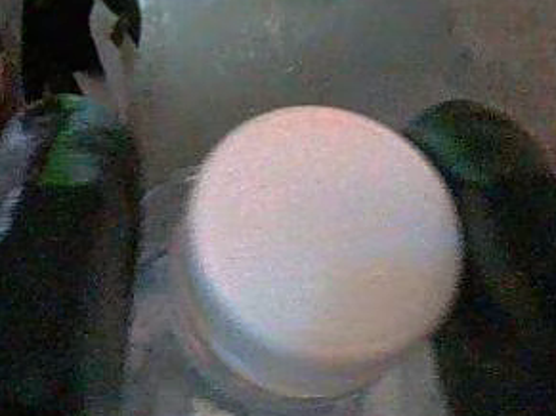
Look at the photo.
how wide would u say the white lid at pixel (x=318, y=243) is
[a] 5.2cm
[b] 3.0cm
b
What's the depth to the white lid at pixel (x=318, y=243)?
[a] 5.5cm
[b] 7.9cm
b
